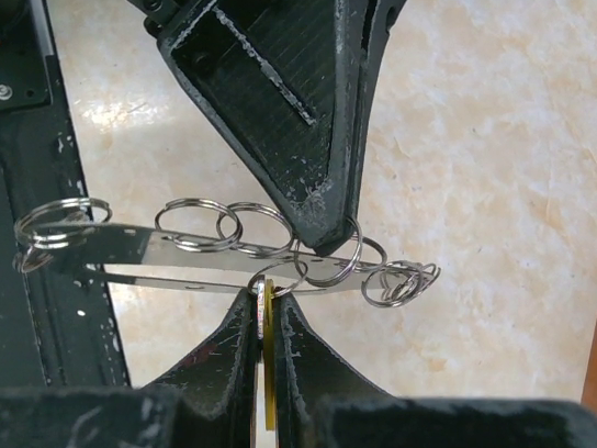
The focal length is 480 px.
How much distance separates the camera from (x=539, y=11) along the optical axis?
0.567 metres

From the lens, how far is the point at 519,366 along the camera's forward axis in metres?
0.481

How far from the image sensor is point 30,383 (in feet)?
1.238

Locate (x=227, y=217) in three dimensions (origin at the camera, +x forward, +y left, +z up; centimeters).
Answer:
(44.3, 6.7, 0.6)

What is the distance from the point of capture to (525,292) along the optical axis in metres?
0.497

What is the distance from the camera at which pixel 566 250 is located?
1.696 ft

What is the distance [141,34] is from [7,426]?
1.606 feet

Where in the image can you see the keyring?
(194, 246)

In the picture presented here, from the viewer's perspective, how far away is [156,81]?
453 millimetres

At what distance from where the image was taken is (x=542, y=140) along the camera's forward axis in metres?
0.536

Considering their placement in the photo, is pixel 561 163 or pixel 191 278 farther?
pixel 561 163

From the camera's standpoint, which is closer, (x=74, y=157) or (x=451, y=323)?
(x=74, y=157)

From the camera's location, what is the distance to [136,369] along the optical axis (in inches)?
15.88

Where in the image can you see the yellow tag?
(266,344)

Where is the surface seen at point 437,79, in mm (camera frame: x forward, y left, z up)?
(520, -150, 156)

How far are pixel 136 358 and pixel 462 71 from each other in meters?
0.446

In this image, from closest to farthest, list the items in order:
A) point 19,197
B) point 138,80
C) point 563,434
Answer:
point 563,434 < point 19,197 < point 138,80

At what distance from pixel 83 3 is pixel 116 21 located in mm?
35

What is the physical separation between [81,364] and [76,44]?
295 millimetres
